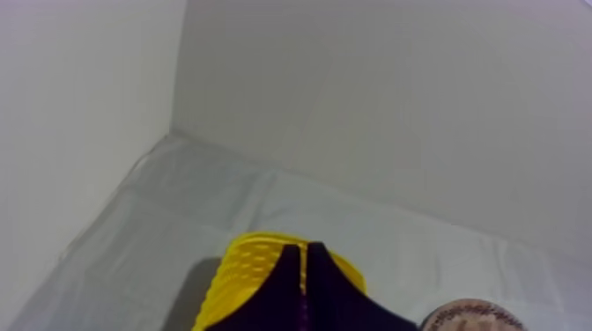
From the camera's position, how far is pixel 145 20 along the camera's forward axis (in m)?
0.480

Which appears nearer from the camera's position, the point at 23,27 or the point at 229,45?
the point at 23,27

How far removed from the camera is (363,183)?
738mm

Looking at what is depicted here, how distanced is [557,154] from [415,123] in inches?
14.13

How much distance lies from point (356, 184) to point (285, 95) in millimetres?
249

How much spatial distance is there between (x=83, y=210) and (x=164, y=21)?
0.358m

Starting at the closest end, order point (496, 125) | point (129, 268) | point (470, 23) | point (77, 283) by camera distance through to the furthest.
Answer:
point (77, 283), point (129, 268), point (470, 23), point (496, 125)

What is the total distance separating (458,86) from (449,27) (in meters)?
0.116

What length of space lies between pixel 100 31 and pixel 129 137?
233 mm

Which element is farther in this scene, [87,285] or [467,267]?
[467,267]

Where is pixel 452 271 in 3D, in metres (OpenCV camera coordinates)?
(0.320, 0.212, 0.622)

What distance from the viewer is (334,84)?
0.631 metres

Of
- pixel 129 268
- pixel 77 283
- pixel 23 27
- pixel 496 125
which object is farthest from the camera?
pixel 496 125

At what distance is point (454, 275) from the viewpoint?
0.613 meters

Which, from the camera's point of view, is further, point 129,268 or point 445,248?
point 445,248

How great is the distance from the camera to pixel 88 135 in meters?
0.439

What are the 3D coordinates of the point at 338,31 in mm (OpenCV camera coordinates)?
(77, -247, 575)

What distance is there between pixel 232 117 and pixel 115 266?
1.281 feet

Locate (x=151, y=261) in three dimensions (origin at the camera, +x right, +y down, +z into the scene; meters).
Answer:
(-0.223, 0.144, 0.480)

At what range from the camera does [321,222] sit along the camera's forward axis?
648 millimetres

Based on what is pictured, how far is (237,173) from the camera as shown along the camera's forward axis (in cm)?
69.7

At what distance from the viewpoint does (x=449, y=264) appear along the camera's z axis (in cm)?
63.6

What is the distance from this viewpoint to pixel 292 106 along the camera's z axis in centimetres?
67.1
